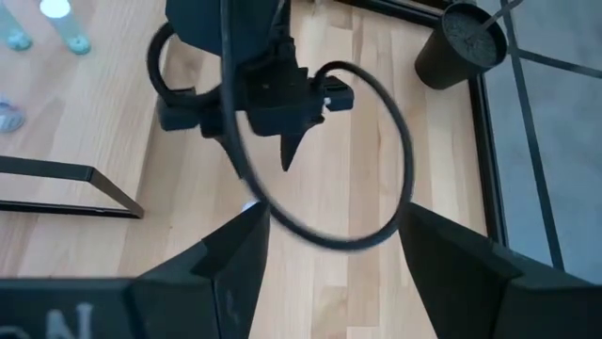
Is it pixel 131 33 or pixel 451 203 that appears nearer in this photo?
pixel 131 33

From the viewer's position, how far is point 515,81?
2.016 meters

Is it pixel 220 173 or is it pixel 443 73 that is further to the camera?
pixel 443 73

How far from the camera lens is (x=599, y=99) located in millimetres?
2186

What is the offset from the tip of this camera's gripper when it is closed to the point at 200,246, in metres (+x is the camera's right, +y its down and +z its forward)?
(-0.035, 0.000, -0.036)

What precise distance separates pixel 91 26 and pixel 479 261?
1.546ft

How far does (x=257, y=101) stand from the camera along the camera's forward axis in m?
0.229

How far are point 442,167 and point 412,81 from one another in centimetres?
16.5

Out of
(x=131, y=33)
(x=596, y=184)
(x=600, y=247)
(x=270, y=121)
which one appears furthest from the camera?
(x=596, y=184)

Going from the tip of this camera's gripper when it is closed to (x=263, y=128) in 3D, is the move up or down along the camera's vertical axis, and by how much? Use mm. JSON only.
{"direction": "up", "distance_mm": 50}

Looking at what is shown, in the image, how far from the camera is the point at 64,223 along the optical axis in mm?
340

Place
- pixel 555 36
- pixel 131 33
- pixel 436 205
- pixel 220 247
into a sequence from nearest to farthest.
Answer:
1. pixel 220 247
2. pixel 131 33
3. pixel 436 205
4. pixel 555 36

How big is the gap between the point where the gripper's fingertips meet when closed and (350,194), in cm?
34.4

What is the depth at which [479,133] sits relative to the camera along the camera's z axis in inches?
21.52

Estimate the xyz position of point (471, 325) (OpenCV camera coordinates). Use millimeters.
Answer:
(36, 34, 65)

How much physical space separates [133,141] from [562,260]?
2.176 m

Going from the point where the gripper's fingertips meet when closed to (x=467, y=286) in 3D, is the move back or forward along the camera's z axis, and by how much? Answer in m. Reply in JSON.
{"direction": "back", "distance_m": 0.044}

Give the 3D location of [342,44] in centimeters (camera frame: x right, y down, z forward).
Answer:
(6.9, -21.7, 52.9)

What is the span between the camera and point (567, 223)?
1.750 metres

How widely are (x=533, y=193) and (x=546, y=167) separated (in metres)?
0.238

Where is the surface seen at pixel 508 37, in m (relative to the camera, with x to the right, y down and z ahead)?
(1.468, -0.939, 2.138)

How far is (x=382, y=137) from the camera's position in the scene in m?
0.494

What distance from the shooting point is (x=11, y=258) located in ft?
1.044

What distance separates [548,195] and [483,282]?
2.242 meters

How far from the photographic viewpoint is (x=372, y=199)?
17.91 inches

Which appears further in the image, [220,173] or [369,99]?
[369,99]

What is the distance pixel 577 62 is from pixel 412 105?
8.692ft
